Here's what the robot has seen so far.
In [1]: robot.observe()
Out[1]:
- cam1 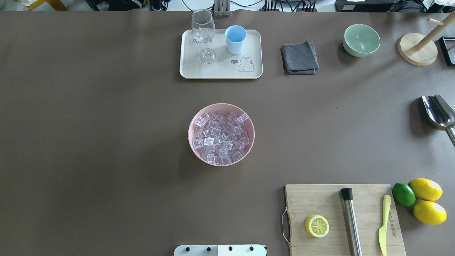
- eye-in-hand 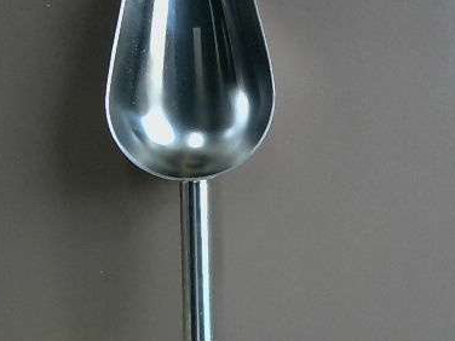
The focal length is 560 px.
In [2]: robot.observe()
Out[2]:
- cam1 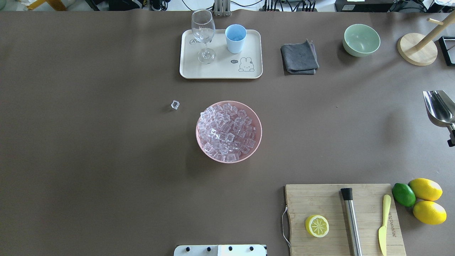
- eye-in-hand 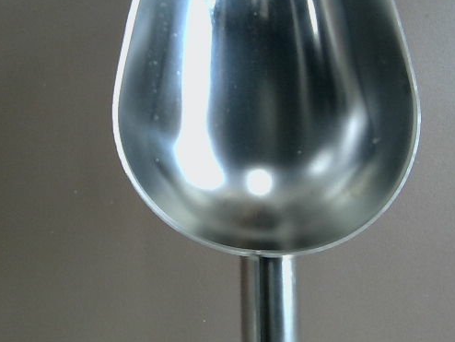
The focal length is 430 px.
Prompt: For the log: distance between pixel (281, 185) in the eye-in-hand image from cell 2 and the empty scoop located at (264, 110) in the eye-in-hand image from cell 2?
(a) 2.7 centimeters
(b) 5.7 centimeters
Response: (a)

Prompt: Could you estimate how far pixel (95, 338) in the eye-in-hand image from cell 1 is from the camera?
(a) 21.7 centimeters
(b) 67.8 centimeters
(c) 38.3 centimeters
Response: (c)

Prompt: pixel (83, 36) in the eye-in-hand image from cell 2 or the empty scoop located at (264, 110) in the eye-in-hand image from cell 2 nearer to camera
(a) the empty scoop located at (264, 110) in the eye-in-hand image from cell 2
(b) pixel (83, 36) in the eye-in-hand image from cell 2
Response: (a)

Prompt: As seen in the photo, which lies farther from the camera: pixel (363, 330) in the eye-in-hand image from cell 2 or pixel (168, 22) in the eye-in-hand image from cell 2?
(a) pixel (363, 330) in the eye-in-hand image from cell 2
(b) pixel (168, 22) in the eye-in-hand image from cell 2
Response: (a)

